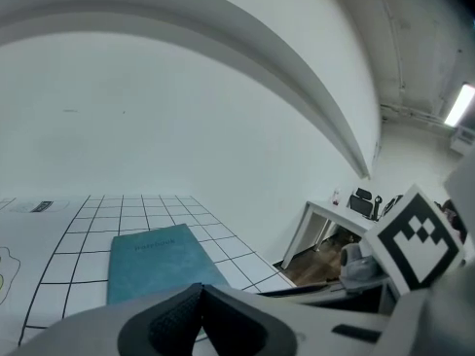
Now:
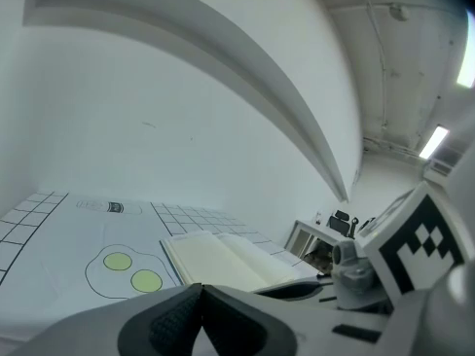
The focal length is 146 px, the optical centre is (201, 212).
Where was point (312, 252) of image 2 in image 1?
[332, 237]
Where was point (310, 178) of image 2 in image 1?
[320, 149]
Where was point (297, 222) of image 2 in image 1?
[308, 204]
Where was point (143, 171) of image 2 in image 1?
[75, 162]
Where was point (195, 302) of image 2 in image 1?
on the gripper
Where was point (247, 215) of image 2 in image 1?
[232, 199]
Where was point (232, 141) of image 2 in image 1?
[186, 105]
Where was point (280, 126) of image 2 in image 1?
[263, 81]
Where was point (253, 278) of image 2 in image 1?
hidden
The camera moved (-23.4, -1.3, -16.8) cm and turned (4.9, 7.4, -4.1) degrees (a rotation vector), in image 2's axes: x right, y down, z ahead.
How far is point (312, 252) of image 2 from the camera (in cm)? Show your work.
Same point in image 1: (332, 237)
Lens distortion: too large to triangulate
Depth ~ 267.2 cm
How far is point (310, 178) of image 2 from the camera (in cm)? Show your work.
Same point in image 1: (320, 149)
Lens distortion: too large to triangulate
Depth ~ 125.8 cm
